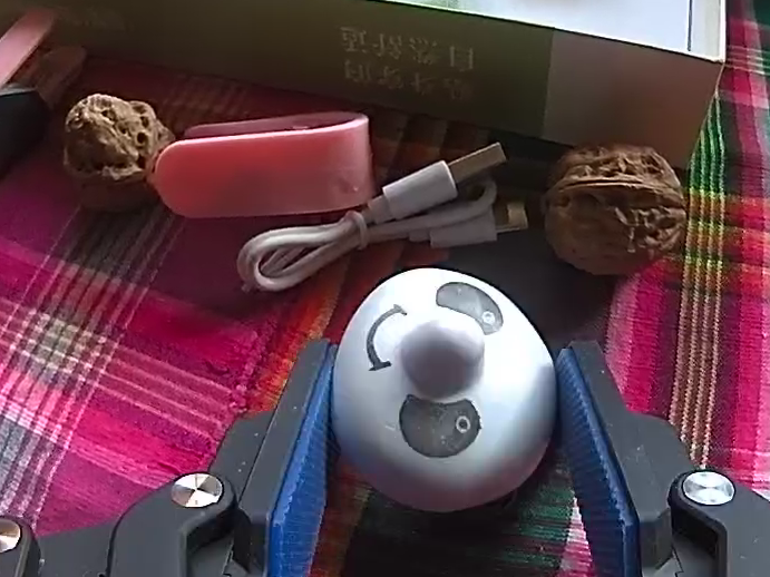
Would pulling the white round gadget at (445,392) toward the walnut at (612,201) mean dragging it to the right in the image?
yes
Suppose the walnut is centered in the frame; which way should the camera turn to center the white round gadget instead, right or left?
left
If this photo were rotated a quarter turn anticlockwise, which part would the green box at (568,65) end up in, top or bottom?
top
